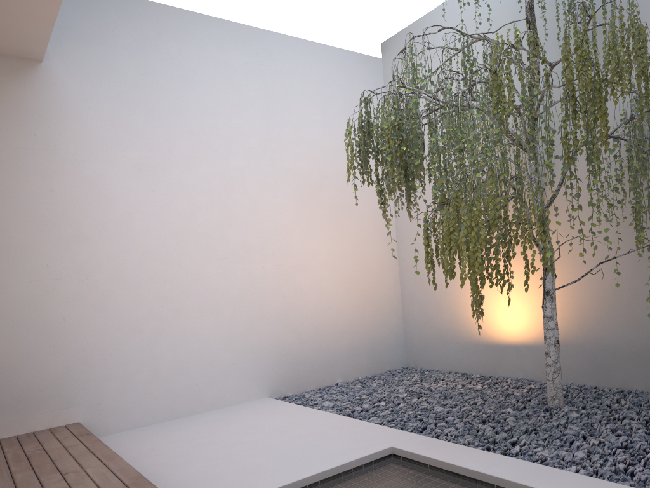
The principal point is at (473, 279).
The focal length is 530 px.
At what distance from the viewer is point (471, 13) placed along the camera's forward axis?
4.59 metres

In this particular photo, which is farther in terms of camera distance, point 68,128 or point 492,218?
point 68,128

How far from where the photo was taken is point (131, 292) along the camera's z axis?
3.91 meters

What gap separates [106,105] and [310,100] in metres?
1.63

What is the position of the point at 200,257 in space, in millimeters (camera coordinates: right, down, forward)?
(-2187, -179, 4248)

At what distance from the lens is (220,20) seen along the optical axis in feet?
14.5

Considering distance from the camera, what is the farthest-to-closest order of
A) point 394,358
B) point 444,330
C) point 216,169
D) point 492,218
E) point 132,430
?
point 394,358, point 444,330, point 216,169, point 132,430, point 492,218

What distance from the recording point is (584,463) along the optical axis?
8.06 ft

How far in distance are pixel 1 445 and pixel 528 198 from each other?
12.4ft

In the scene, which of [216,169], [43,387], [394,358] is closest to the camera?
[43,387]

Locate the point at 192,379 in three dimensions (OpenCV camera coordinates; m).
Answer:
(-2.20, 0.77, 4.17)

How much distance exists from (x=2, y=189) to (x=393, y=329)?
3223mm

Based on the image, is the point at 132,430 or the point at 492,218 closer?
the point at 492,218

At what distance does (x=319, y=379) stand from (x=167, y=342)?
133cm

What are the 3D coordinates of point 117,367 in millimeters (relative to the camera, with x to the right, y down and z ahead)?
(-2555, 627, 3832)

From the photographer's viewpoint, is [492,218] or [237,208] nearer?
[492,218]

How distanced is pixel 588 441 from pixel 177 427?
2897 mm

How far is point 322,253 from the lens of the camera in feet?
16.4

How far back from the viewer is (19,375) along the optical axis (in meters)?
3.46

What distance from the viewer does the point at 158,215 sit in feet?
13.3

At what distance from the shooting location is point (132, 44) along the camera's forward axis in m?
3.98

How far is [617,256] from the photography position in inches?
133

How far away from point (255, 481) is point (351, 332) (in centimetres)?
264
